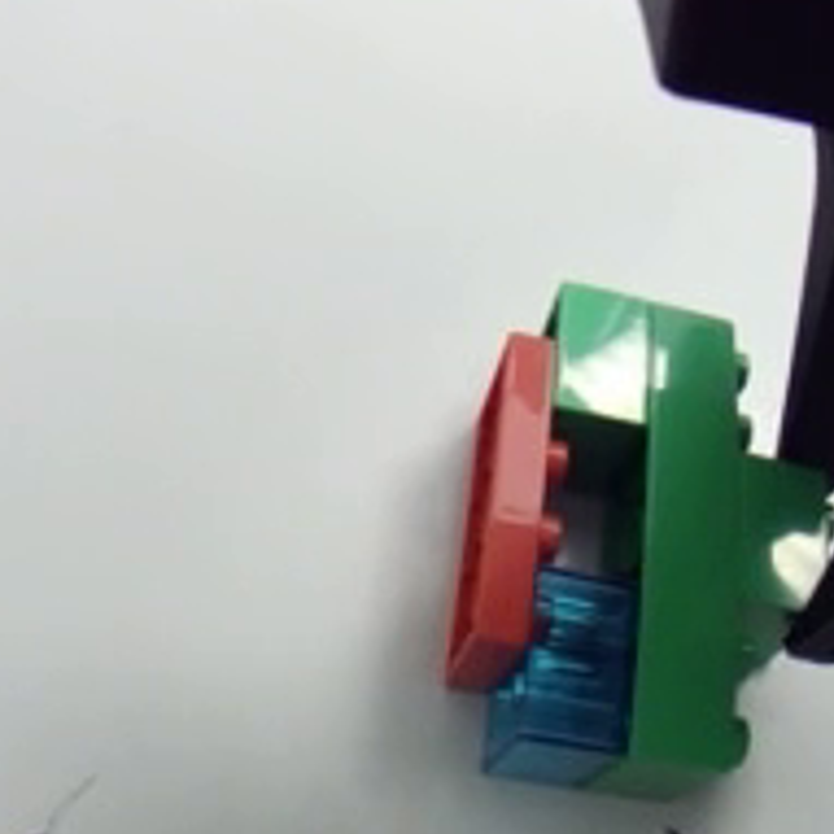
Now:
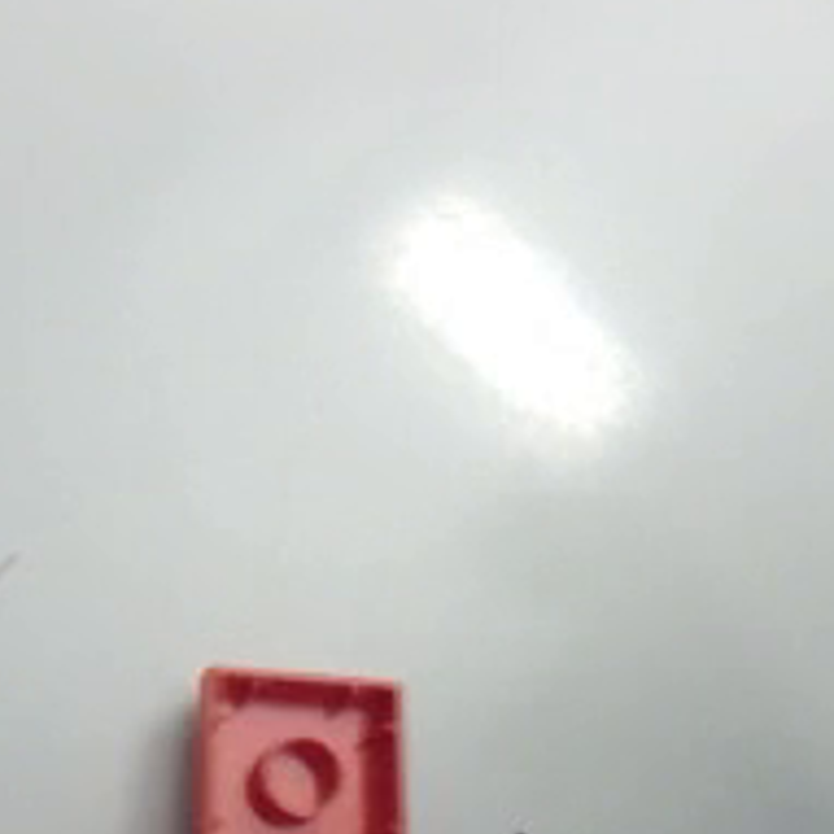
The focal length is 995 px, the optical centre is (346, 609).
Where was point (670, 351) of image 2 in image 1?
hidden
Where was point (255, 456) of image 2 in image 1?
[313, 685]
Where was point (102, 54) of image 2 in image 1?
[179, 304]
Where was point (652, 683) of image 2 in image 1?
out of view
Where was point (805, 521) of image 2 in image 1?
out of view
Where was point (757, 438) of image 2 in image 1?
out of view
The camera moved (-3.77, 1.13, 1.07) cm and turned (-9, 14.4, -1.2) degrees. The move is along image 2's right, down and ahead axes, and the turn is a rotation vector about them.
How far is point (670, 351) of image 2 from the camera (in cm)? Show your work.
Same point in image 1: hidden, so can't triangulate
Estimated depth ≈ 20.6 cm
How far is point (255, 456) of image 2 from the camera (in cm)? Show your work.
Same point in image 1: (313, 685)
Lens distortion: small
Without the rotation = (313, 685) rotated by (9, -14.4, 1.2) degrees = (54, 524)
Disparity in x = 54 - 255 = -201 px
Pixels from centre = 54 - 346 = -292 px
Depth = (focal length * move right - pixels from centre * move ahead) / disparity = (995 * (-3.77) - (-292) * 1.07) / (-201) = (-3751.15 - (-312.44)) / (-201) = -3438.71 / (-201) = 17.1 cm
